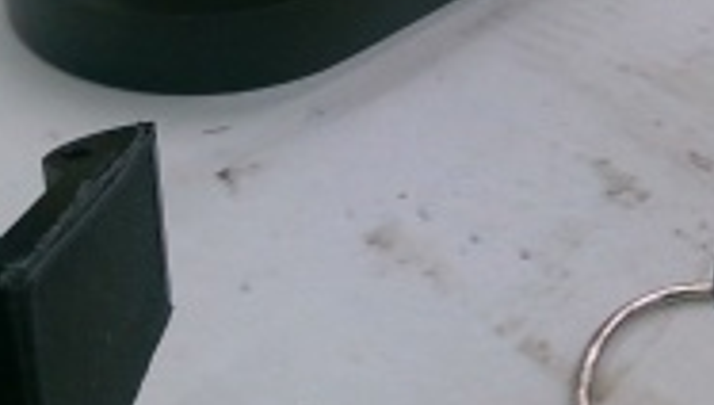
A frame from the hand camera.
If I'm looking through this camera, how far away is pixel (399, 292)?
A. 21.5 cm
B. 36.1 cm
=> A
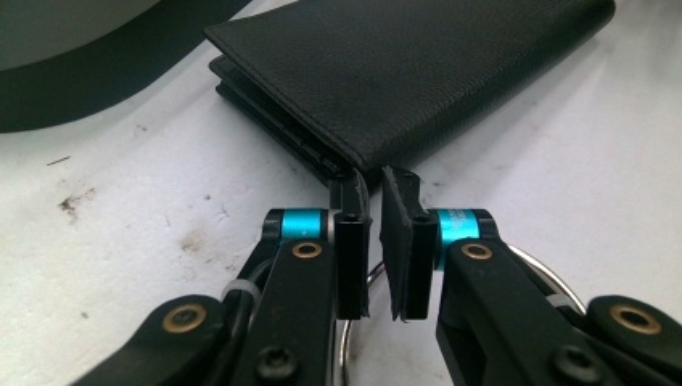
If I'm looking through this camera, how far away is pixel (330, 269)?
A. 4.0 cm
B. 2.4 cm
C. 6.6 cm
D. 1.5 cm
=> C
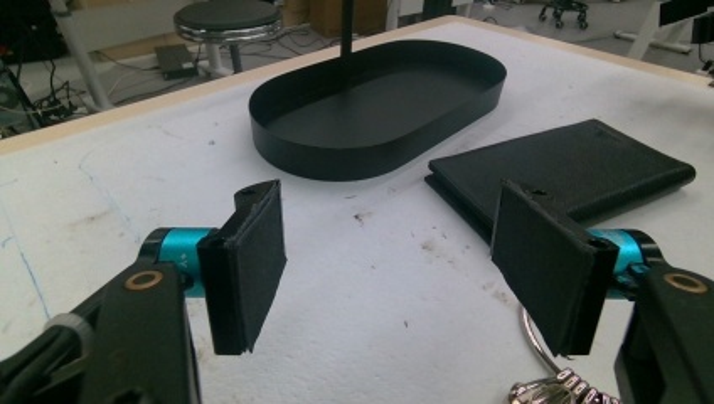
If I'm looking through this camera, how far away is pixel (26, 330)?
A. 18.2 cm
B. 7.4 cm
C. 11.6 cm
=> A
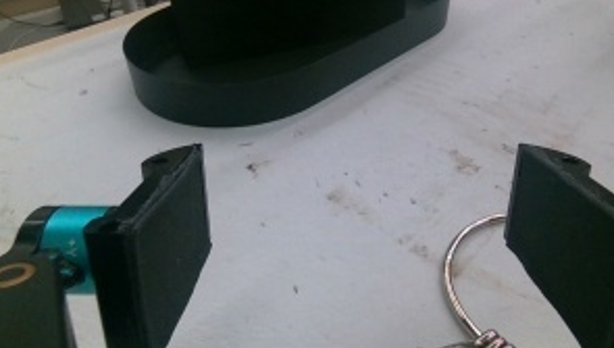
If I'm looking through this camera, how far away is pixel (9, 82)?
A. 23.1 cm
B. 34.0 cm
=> B
